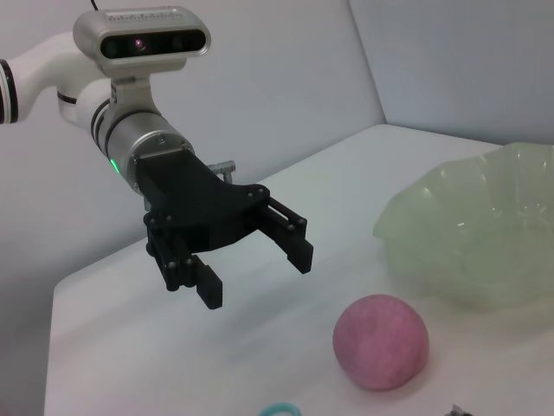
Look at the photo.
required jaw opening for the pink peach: 6.5 centimeters
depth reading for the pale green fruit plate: 49.9 centimeters
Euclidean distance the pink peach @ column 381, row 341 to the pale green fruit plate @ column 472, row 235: 19.1 centimeters
